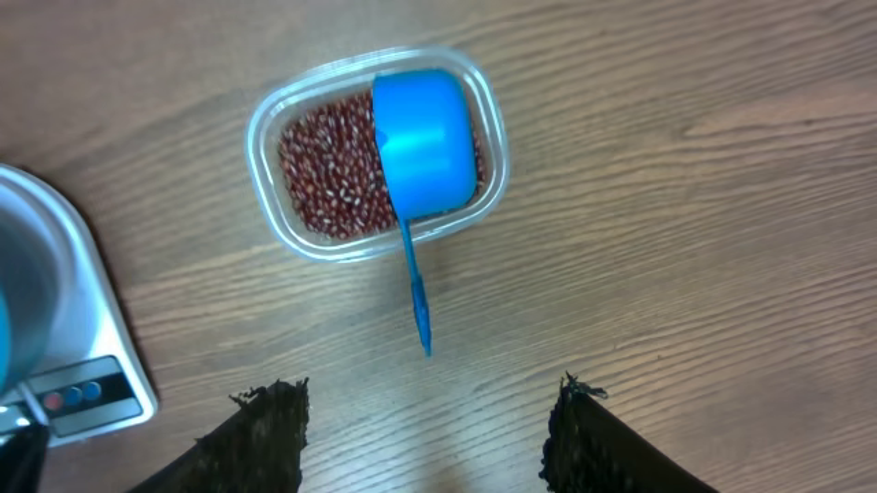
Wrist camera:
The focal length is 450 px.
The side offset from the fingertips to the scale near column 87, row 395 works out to 26.7 centimetres to the left.
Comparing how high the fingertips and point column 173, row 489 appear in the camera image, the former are higher.
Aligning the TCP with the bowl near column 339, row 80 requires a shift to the left.
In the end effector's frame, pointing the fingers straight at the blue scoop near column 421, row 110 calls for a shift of 0.8 centimetres to the left and 4.0 centimetres up.
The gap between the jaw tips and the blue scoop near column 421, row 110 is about 16.0 centimetres.
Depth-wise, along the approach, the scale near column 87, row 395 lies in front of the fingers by 18.4 centimetres.
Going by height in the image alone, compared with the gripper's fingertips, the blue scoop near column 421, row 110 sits higher.
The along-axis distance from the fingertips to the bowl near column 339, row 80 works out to 22.2 centimetres.
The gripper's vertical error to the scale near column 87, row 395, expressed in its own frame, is 17.3 centimetres down.
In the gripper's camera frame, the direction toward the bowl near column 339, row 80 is up.
